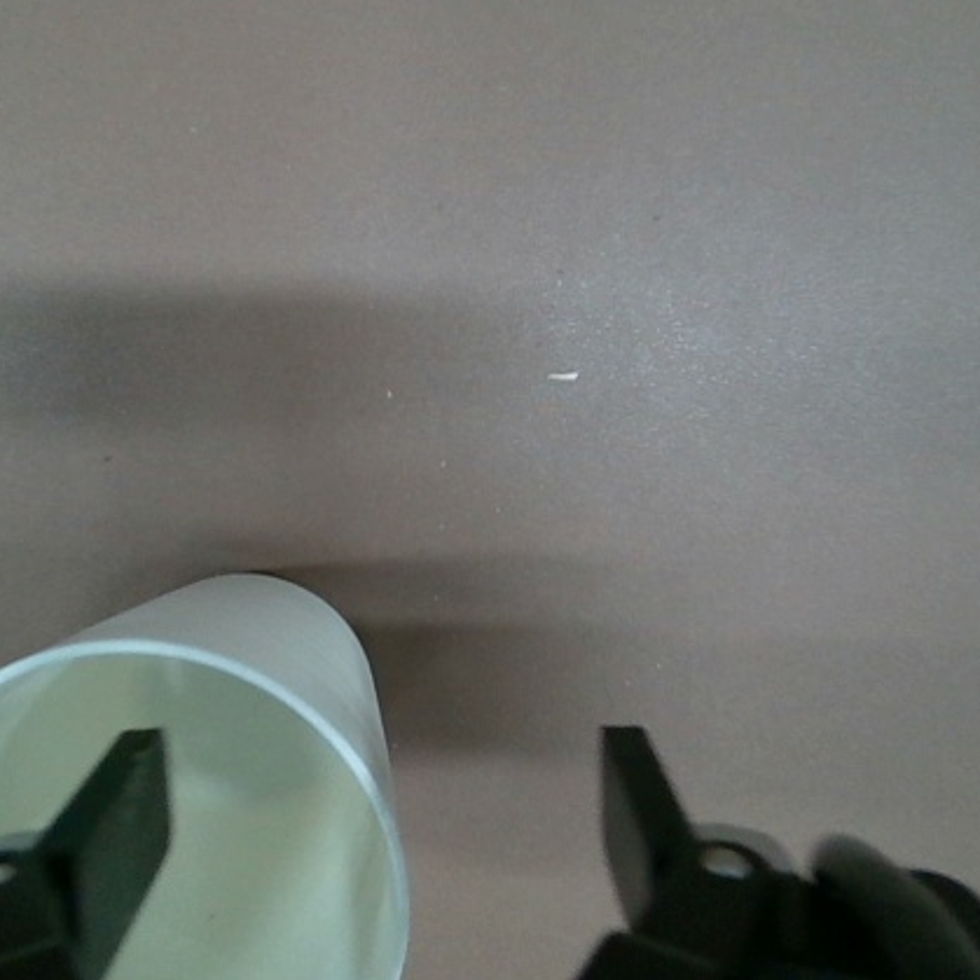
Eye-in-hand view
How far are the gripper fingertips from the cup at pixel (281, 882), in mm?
Close to 41 mm.
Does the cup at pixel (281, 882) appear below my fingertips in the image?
Yes.
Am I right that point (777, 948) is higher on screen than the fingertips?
No.
